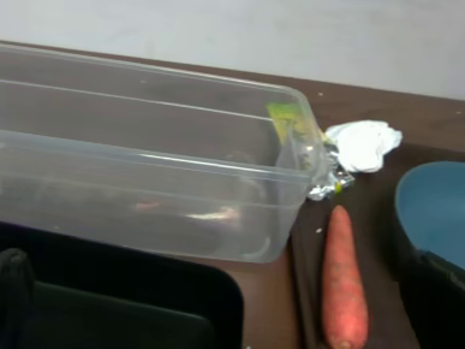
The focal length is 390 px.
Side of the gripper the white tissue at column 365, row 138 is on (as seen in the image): right
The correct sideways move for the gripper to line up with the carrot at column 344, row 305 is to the right.
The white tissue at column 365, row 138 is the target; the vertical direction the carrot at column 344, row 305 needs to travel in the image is up.
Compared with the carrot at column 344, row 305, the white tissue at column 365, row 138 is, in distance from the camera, farther.
